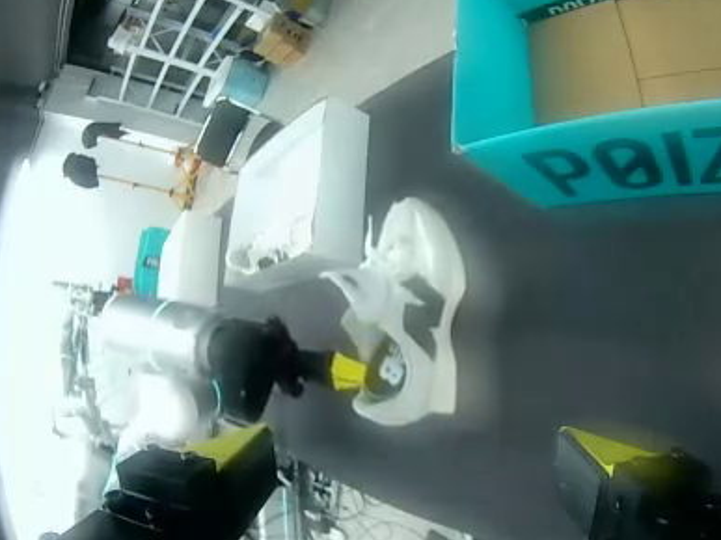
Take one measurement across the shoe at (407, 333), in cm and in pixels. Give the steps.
Real span ≈ 25.0 cm
Edge pixels: (382, 225), (427, 413)
Span in pixels = √((427 - 382)² + (413 - 225)²) = 193 px
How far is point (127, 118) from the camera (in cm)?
337.9
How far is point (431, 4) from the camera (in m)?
1.773
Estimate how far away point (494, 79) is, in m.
0.371
